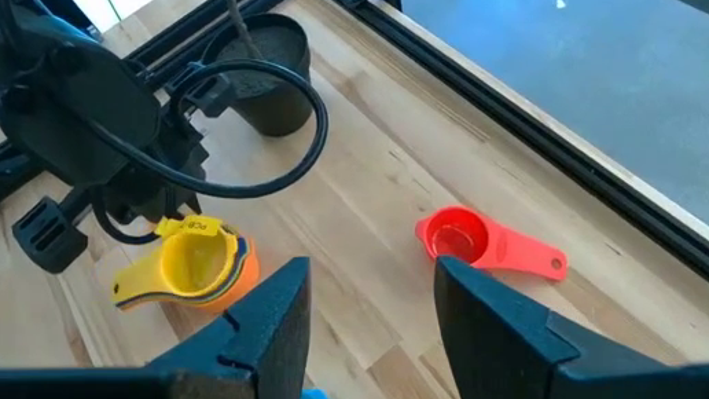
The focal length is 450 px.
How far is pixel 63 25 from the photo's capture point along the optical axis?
0.203m

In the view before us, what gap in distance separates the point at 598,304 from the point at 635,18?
5.260 ft

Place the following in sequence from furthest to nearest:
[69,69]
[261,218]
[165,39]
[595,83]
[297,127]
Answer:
[595,83]
[165,39]
[297,127]
[261,218]
[69,69]

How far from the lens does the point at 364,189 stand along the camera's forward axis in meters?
0.487

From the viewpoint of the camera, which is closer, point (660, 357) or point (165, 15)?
point (660, 357)

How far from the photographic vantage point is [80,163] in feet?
0.667

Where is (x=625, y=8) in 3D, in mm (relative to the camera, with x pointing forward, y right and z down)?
(1623, 969, -682)

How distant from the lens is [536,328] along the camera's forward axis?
0.231 feet

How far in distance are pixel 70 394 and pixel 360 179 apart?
462mm

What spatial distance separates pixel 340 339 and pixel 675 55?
1.637 m

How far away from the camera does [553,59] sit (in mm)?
1579

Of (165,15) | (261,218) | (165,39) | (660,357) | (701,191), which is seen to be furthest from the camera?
(701,191)

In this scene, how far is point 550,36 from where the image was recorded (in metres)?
1.626

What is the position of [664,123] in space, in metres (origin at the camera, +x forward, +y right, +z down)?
(1.404, 0.953, -0.235)

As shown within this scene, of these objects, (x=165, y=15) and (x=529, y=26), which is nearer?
(x=165, y=15)

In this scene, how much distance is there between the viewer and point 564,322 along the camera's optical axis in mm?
73

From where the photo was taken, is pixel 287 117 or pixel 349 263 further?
pixel 287 117

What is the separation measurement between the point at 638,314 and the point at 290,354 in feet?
1.335

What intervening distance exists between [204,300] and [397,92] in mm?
321

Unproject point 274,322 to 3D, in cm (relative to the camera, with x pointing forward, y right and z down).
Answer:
(7.0, -1.3, 1.9)

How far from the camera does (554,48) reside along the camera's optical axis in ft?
5.245

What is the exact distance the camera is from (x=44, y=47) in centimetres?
17.9

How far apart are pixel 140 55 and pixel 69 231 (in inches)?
16.63
